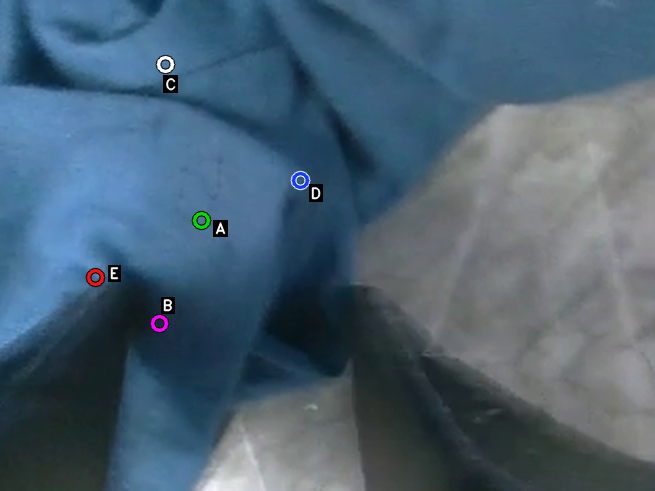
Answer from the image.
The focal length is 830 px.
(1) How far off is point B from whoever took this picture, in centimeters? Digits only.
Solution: 13.2
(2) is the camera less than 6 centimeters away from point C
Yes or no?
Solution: No.
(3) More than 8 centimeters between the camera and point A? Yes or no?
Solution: Yes.
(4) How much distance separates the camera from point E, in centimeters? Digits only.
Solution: 13.0
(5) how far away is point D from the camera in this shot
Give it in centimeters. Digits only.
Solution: 12.8
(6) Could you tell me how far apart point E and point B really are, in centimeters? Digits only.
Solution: 1.3
